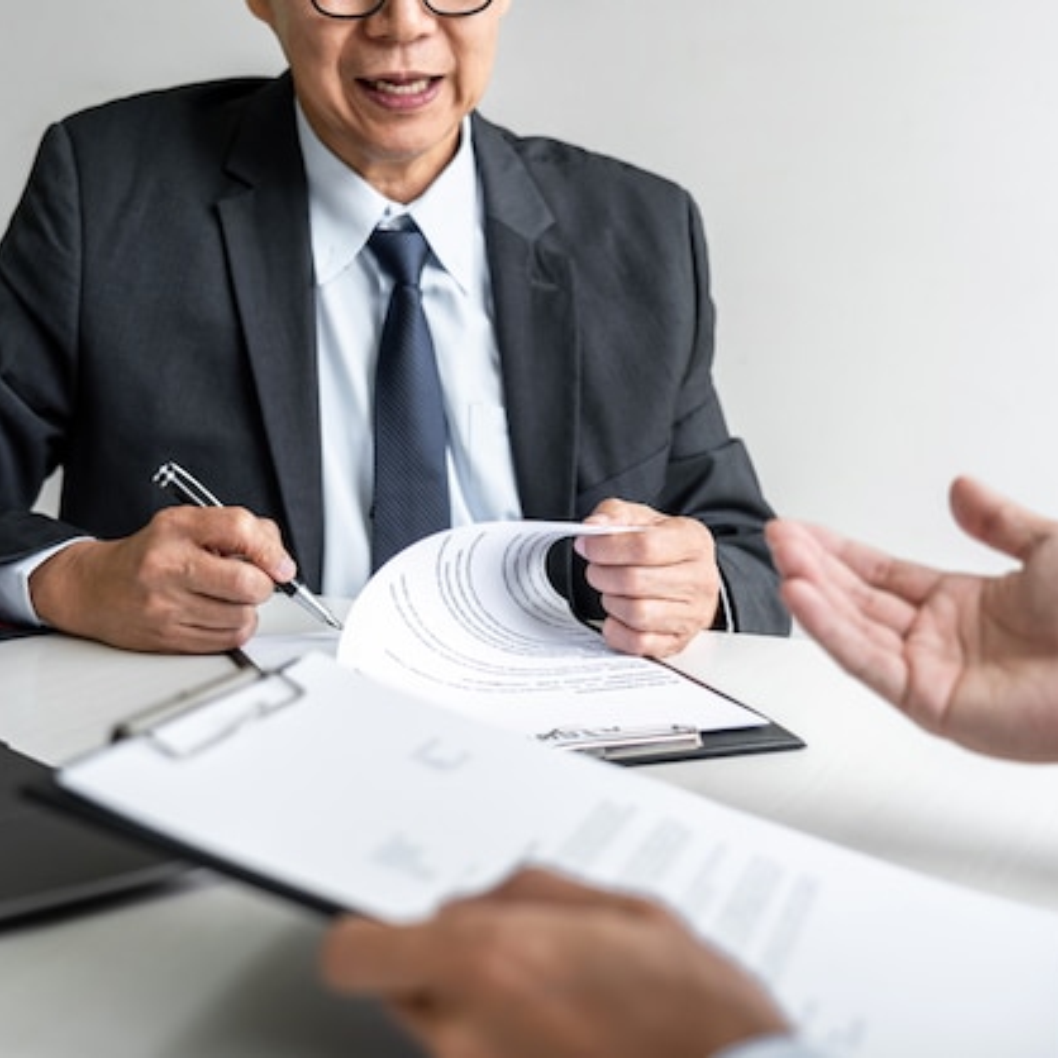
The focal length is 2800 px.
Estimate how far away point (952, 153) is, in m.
2.130
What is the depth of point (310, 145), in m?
1.758
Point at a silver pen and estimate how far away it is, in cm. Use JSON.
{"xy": [203, 497], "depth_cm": 166.9}
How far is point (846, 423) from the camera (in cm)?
221.5
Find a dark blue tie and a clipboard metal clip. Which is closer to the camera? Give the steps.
Dark blue tie: at (406, 408), depth: about 171.5 cm
Clipboard metal clip: at (211, 712), depth: about 108.1 cm
Comparison: 108.1 < 171.5
Answer: clipboard metal clip
